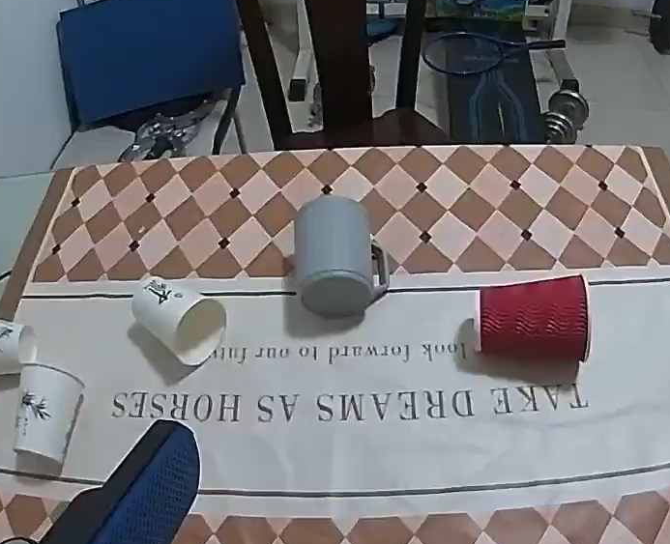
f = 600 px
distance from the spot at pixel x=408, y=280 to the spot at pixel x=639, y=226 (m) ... 0.305
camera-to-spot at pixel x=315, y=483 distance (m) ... 0.528
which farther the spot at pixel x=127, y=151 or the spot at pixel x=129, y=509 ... spot at pixel x=127, y=151
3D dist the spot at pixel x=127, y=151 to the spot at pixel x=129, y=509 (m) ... 1.354
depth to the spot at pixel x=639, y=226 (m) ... 0.676
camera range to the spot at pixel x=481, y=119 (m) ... 1.759
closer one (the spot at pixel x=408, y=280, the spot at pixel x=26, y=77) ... spot at pixel x=408, y=280
